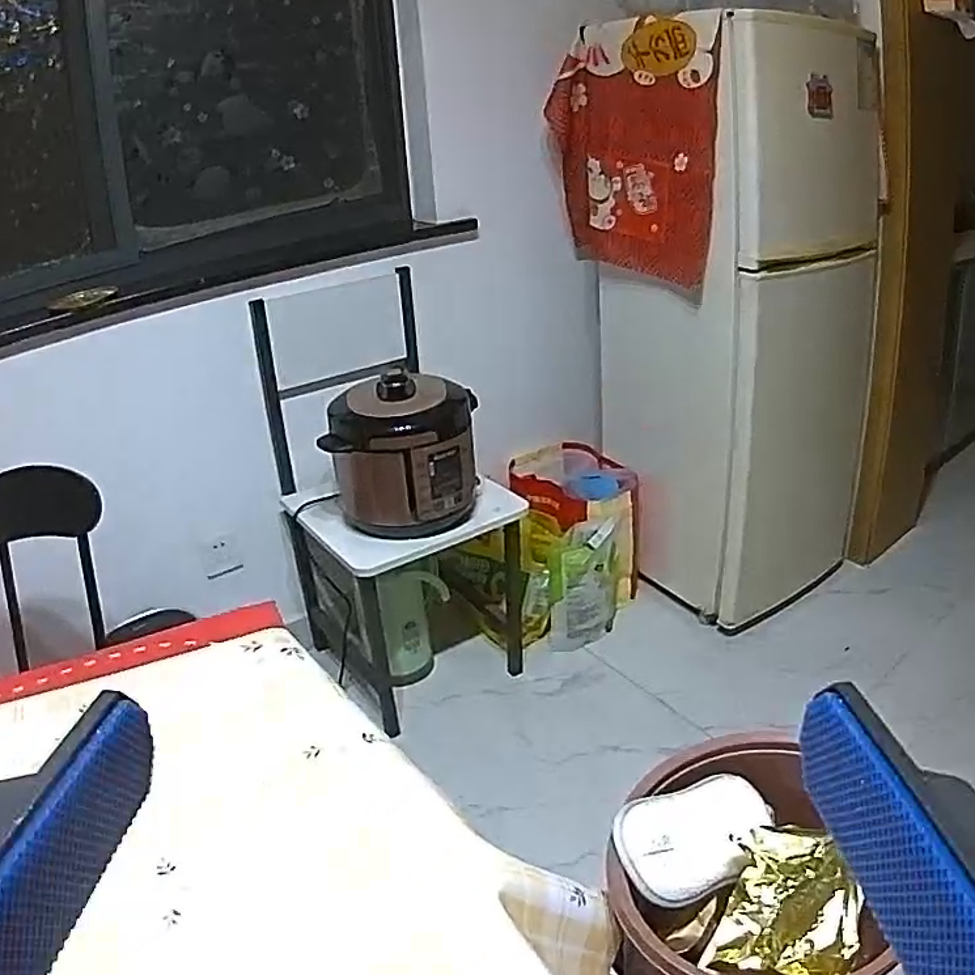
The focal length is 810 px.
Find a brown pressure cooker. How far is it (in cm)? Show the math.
Pixel: (403, 453)
Edge pixels: (394, 371), (401, 539)
Apparent size = √((401 - 394)² + (539 - 371)²) = 168 px
Actual size ≈ 31.4 cm
Depth = focal length × actual size / apparent size = 810 × 31.4 / 168 = 151.4 cm
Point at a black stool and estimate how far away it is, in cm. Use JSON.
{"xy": [37, 509], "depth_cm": 112.9}
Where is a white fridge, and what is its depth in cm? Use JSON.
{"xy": [750, 326], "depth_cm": 149.0}
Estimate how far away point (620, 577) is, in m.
1.940
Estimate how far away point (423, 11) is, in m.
1.549
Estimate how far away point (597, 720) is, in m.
1.618
